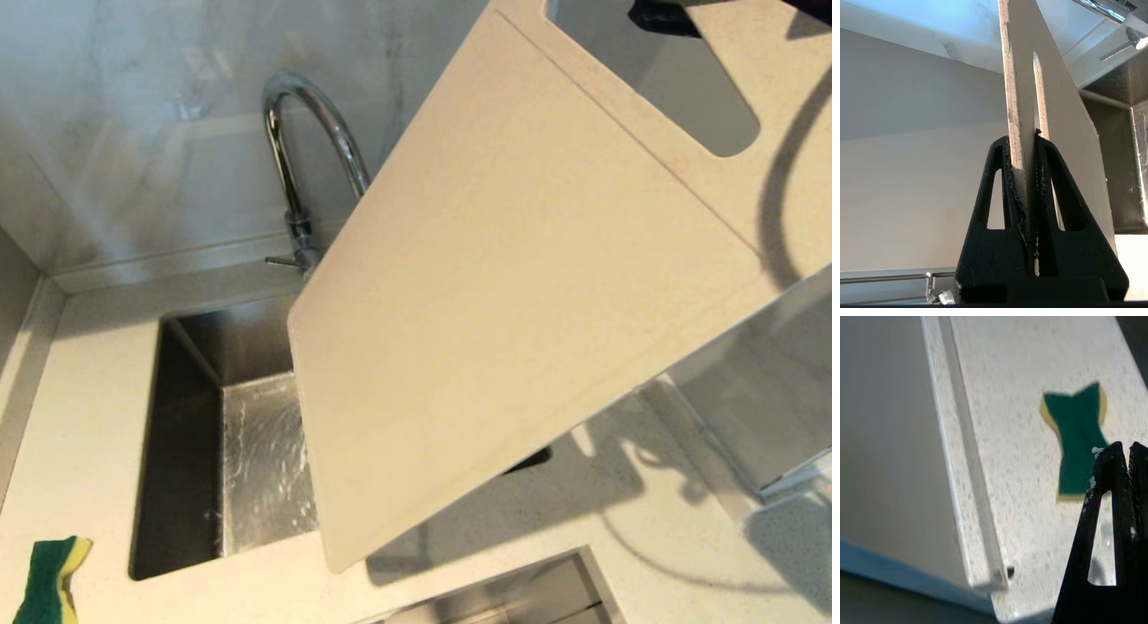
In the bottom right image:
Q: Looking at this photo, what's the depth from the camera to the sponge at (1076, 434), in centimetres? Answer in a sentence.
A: The camera is separated from the sponge at (1076, 434) by 34.4 cm.
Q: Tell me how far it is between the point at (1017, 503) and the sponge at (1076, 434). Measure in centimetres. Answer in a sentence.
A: The distance of the point at (1017, 503) from the sponge at (1076, 434) is about 7.7 cm.
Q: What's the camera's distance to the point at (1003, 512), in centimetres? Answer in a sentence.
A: The range from the camera to the point at (1003, 512) is 33.3 cm.
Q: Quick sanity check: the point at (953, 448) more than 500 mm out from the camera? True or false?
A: False.
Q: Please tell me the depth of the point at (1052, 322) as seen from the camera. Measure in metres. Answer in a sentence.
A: From where the picture was taken, the point at (1052, 322) is about 0.404 m away.
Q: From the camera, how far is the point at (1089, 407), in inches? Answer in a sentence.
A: The range from the camera to the point at (1089, 407) is 13.8 in.
